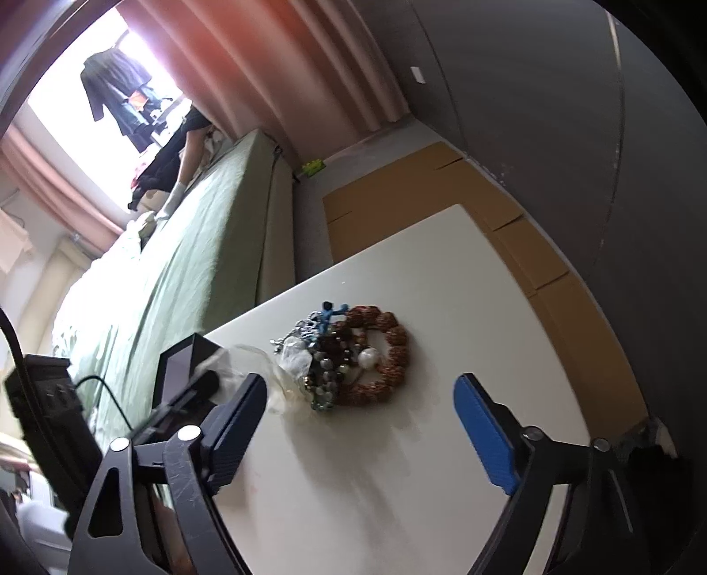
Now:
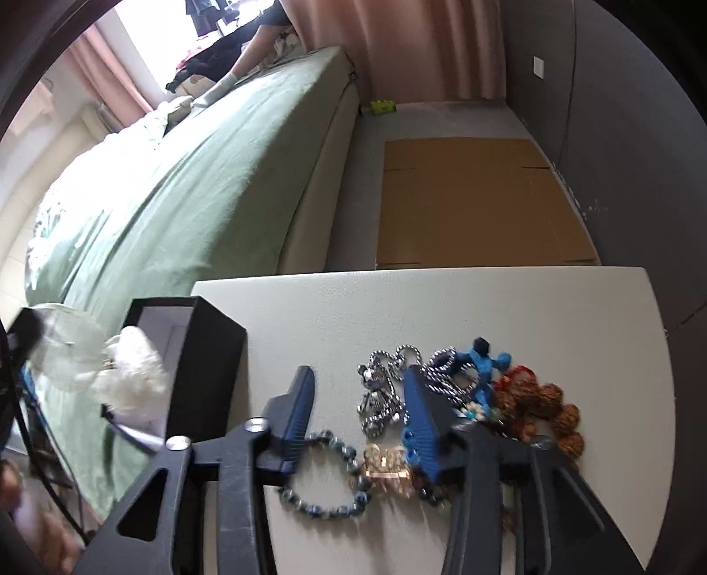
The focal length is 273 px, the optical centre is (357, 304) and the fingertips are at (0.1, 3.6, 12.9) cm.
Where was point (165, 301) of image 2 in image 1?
[177, 348]
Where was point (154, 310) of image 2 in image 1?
[173, 358]
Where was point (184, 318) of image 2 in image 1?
[191, 356]
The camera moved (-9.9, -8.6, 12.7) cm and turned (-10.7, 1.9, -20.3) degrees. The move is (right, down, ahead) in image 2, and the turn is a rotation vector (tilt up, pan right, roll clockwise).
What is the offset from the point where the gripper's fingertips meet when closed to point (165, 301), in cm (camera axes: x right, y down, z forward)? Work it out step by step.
In image 1: (177, 348)
Lens distortion: too large to triangulate
Depth by eye: about 17.4 cm
Right of the camera: about -14.9 cm
Down from the camera: about -0.2 cm
Offset = (right, down, depth) - fingertips = (-14.9, -0.2, 17.4) - (0.1, 3.6, 12.9) = (-15.0, -3.8, 4.5) cm
If I closed now, would that point be between the fingertips? no
